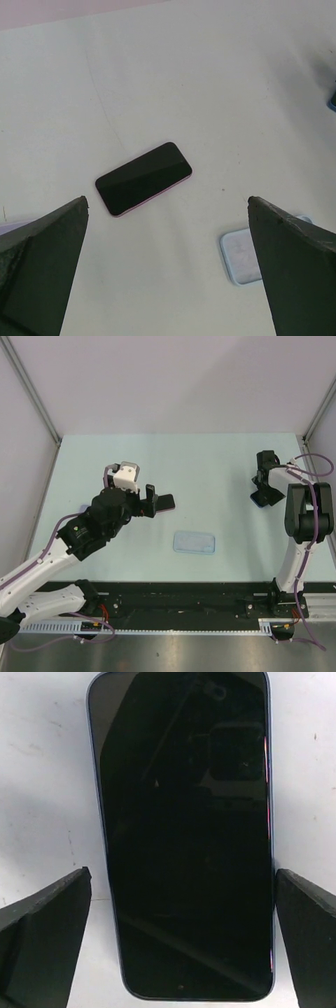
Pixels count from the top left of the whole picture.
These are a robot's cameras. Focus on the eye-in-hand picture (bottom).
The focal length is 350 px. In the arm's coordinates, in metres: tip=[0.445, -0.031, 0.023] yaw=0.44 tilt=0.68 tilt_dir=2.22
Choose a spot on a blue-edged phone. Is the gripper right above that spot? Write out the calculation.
Blue-edged phone: at (181, 820)
Where the gripper would land: (183, 876)
Gap right in the picture ≈ -0.001 m
Gap up in the picture ≈ 0.025 m
Picture right, in the arm's axes = (cos(yaw), sin(yaw)) = (cos(0.44), sin(0.44)) = (0.905, 0.426)
Picture up, in the arm's axes = (-sin(yaw), cos(yaw)) = (-0.426, 0.905)
Move = gap right × picture right + gap up × picture up = -0.001 × (0.905, 0.426) + 0.025 × (-0.426, 0.905) = (-0.012, 0.022) m
New position = tip + move = (0.445, -0.031) + (-0.012, 0.022) = (0.433, -0.009) m
Length of the move = √((-0.012)² + 0.022²) = 0.025 m
Lined up (within 0.02 m)? 0.025 ≥ 0.02, so no
